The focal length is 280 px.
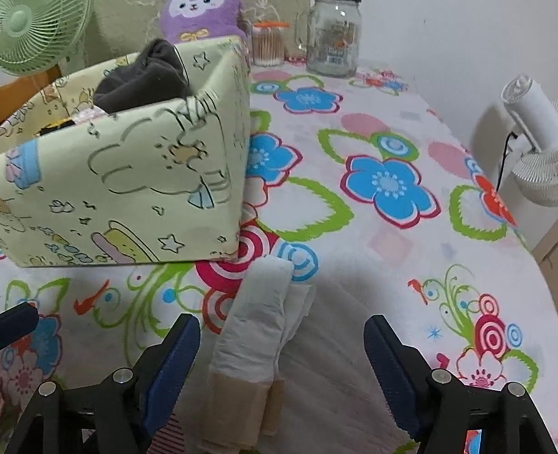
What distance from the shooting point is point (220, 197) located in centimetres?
12.2

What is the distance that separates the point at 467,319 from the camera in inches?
5.20

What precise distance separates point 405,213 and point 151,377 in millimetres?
185

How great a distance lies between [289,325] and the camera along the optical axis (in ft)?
0.408

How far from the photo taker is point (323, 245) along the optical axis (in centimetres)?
16.9

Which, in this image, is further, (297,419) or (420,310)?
(420,310)

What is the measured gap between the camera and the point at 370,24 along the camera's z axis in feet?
1.370

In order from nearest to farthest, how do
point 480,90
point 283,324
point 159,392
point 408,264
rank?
point 159,392
point 283,324
point 408,264
point 480,90

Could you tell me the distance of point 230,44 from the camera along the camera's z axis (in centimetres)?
18.9

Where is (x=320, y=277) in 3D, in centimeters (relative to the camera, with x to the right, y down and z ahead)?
(2.3, 2.8, 15.5)

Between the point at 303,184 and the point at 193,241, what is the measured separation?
0.100 meters

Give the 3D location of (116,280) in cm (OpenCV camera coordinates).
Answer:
(-10.3, 3.2, 15.4)

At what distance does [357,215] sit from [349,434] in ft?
0.444

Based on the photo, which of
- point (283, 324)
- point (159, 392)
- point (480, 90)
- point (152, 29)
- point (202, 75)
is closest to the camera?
point (159, 392)

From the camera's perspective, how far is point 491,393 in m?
0.057

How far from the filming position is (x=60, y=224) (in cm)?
11.8

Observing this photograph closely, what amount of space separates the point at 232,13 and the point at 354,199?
0.376m

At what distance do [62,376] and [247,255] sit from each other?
139 millimetres

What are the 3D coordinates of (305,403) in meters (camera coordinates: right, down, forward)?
(0.012, 0.080, 0.109)

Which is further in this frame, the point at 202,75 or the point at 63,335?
the point at 202,75

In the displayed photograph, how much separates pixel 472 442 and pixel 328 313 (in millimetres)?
111

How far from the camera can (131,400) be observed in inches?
2.41

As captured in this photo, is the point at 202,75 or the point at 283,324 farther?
the point at 202,75
